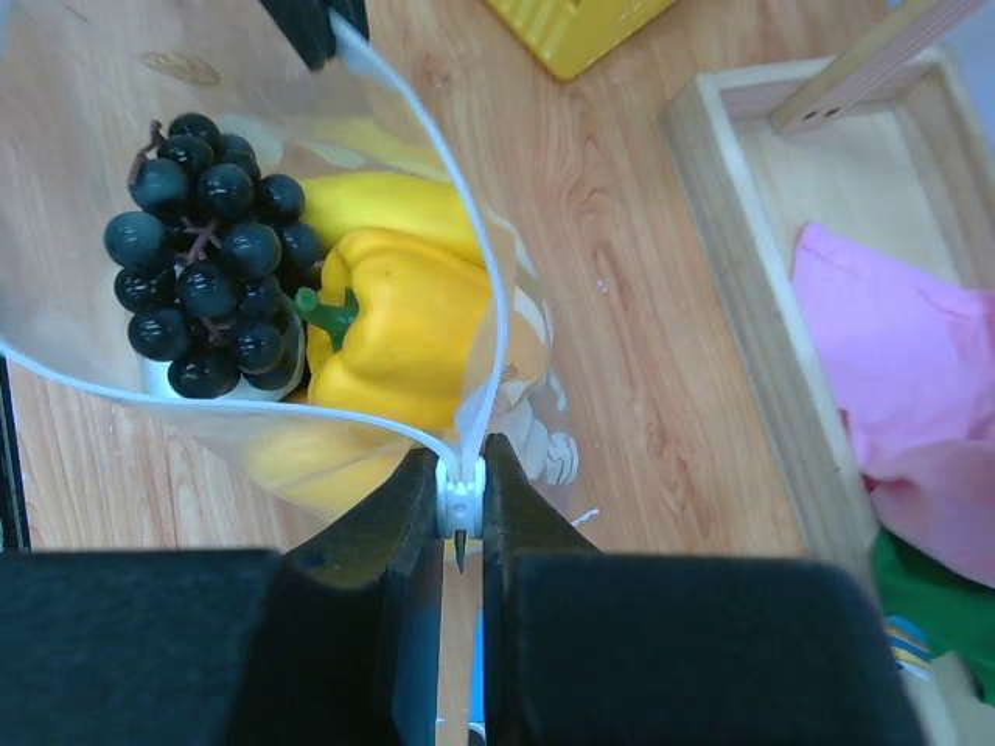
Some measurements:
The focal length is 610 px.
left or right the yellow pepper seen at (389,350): left
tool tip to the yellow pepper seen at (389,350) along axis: 0.04 meters
